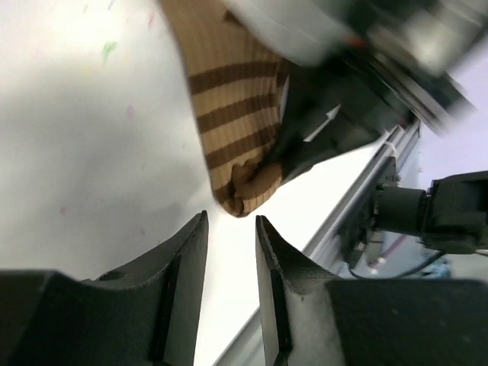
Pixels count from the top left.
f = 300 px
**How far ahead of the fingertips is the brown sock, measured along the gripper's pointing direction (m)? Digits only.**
0.10

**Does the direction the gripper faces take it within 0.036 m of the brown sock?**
yes

